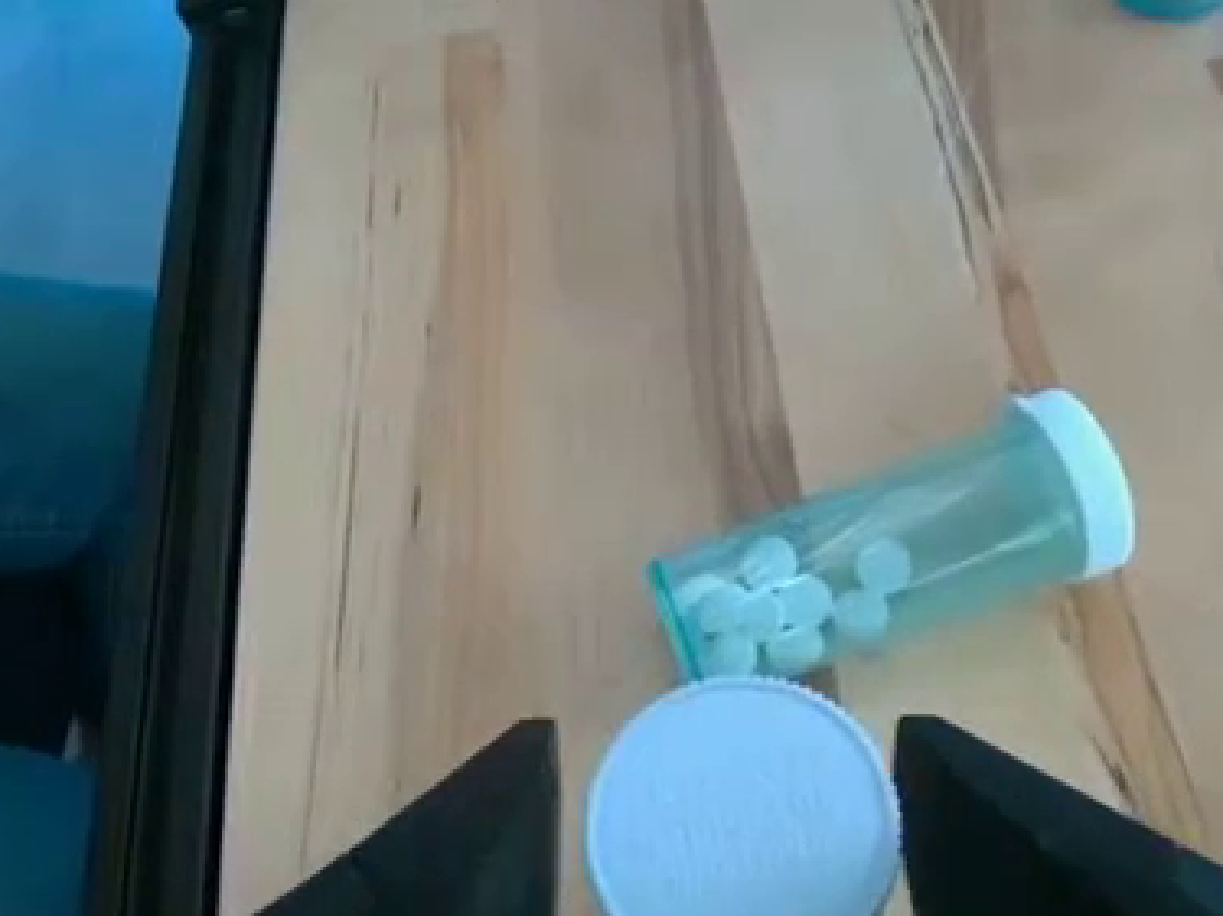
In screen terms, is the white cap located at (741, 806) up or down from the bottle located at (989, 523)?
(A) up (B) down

B

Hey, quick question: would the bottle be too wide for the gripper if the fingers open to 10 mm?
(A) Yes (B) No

A

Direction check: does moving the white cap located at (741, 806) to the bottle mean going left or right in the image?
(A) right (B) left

A

